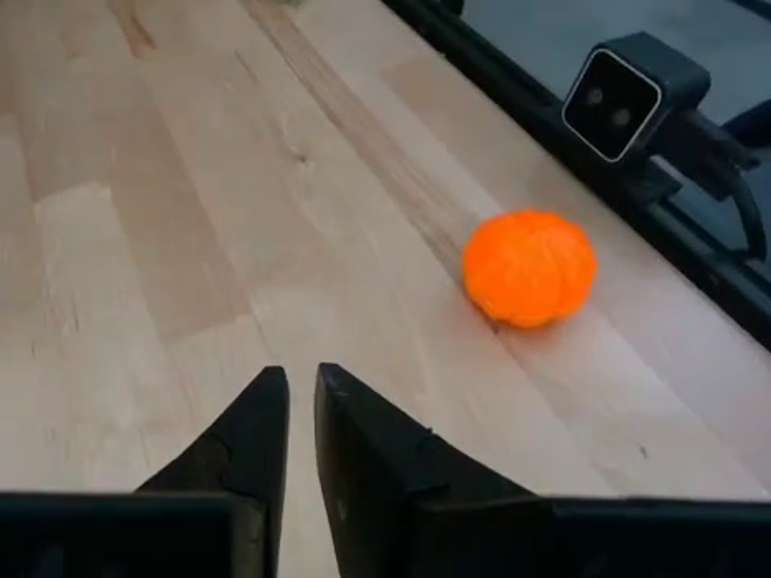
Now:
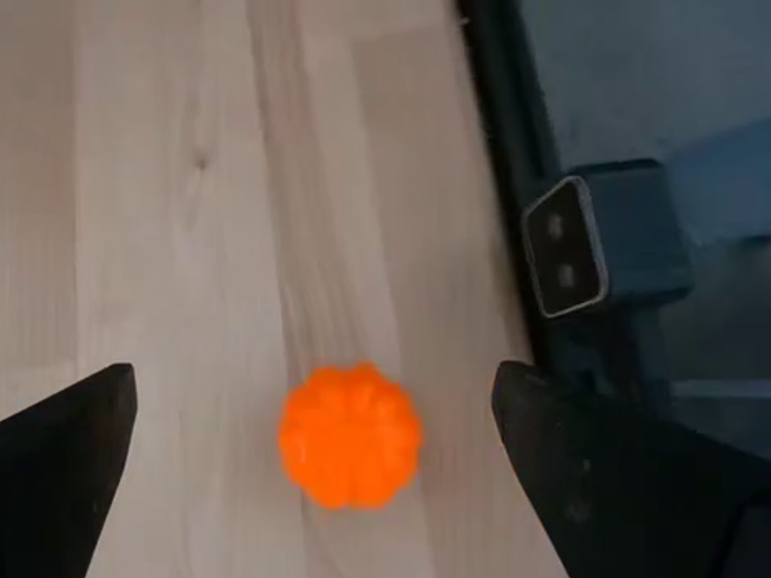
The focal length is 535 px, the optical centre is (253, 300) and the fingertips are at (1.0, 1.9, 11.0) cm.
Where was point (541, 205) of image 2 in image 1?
[576, 90]
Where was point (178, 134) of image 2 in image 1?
[273, 147]
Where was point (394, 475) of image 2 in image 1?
[587, 265]
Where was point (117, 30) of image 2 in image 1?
[192, 99]
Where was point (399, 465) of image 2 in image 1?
[587, 256]
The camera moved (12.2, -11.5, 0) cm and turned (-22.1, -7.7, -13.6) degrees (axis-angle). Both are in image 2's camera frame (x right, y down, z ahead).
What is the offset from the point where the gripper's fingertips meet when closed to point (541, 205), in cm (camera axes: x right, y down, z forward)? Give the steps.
In image 1: (576, 90)
Lens distortion: small
With the camera's turn undone = (576, 90) rotated by (22.1, 7.7, 13.6) degrees = (878, -116)
Disparity in x = 878 − 541 = 337 px
Pixels from centre = 878 − 253 = 625 px
Depth = (focal length × move right − pixels from centre × move ahead) / disparity = (535 × 12.2 − 625 × 0) / 337 = (6527 − 0) / 337 = 6527 / 337 = 19.4 cm
Right of the camera = (x − centre x) × depth / focal length = (541 − 253) × 19.4 / 535 = 10.4 cm
Down from the camera = (y − centre y) × depth / focal length = (205 − 300) × 19.4 / 535 = -3.4 cm
Offset = (right, down, depth) − fingertips = (10.4, -3.4, 19.4) − (1.0, 1.9, 11.0) = (9.4, -5.3, 8.4) cm
Would the fingertips close on that exact spot? no
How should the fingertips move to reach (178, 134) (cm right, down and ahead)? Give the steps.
In image 1: (273, 147)
Lens distortion: small
With the camera's turn undone = (273, 147) rotated by (22.1, 7.7, 13.6) degrees = (432, -102)
Disparity in x = 432 − 178 = 254 px
Pixels from centre = 432 − 253 = 179 px
Depth = (focal length × move right − pixels from centre × move ahead) / disparity = (535 × 12.2 − 179 × 0) / 254 = (6527 − 0) / 254 = 6527 / 254 = 25.7 cm
Right of the camera = (x − centre x) × depth / focal length = (178 − 253) × 25.7 / 535 = -3.6 cm
Down from the camera = (y − centre y) × depth / focal length = (134 − 300) × 25.7 / 535 = -8.0 cm
Offset = (right, down, depth) − fingertips = (-3.6, -8.0, 25.7) − (1.0, 1.9, 11.0) = (-4.6, -9.9, 14.7) cm
Would the fingertips close on that exact spot? no
